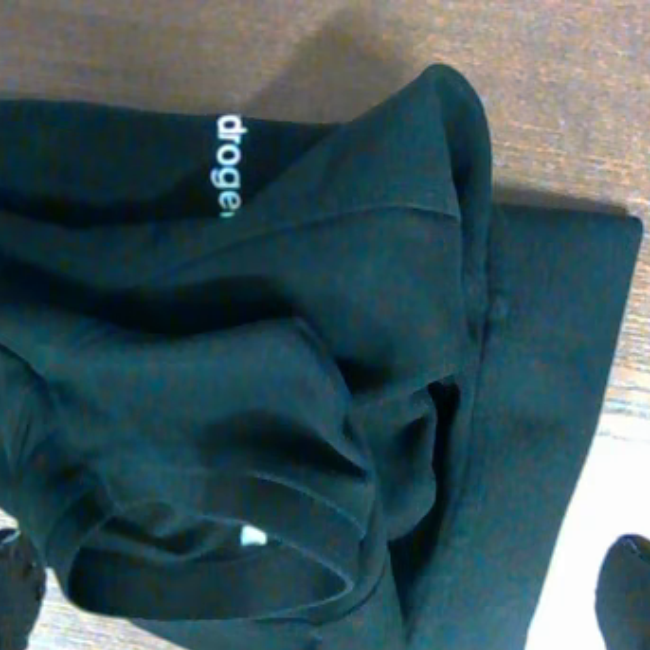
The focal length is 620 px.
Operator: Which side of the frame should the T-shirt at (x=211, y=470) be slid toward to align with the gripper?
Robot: Right.
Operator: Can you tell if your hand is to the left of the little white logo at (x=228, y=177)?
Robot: No.
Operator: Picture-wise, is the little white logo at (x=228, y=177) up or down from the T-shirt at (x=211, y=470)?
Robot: Up.
